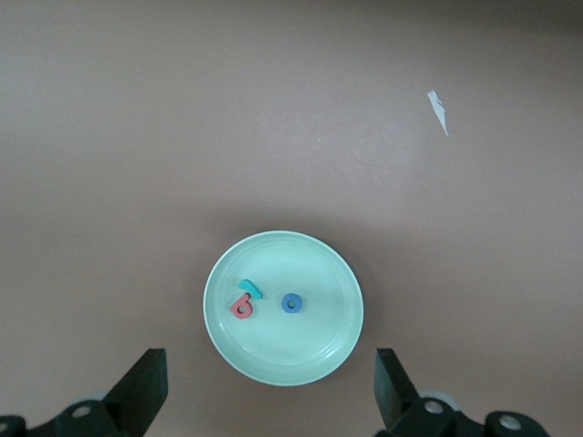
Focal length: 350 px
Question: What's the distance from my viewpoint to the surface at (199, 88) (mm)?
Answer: 439 mm.

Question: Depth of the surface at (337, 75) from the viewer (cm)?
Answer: 42.0 cm.

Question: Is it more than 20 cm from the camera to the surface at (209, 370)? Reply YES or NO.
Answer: YES.

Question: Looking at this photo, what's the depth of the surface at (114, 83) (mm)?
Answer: 449 mm.

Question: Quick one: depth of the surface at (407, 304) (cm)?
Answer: 44.3 cm.

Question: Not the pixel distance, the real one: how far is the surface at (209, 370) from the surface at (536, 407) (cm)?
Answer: 42.4 cm.

